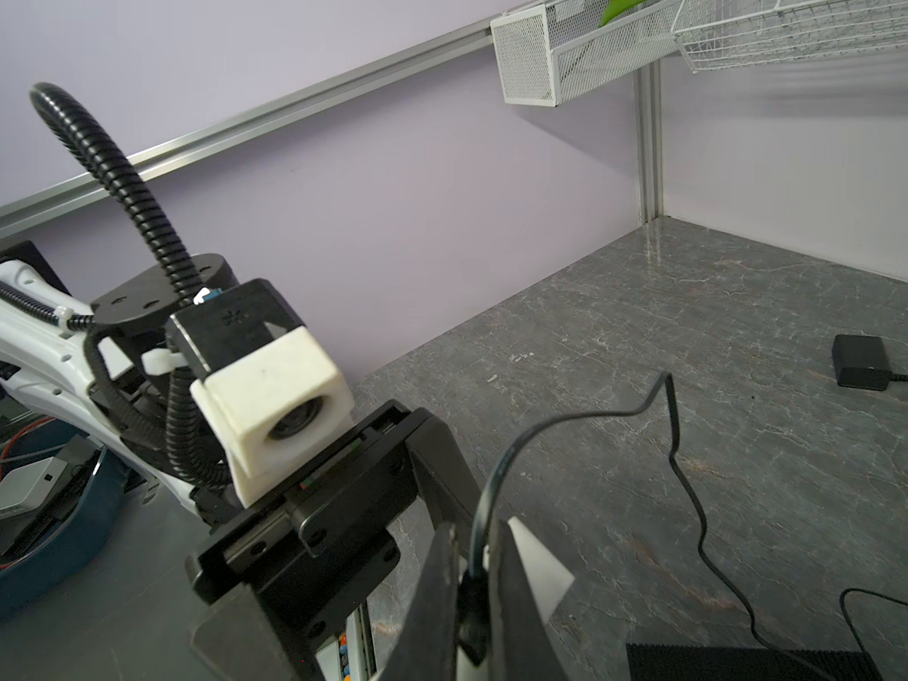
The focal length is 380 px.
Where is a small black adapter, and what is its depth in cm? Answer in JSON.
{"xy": [862, 365], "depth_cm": 37.1}
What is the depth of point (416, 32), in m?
0.534
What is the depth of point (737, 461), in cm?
36.4
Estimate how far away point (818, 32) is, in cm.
35.6
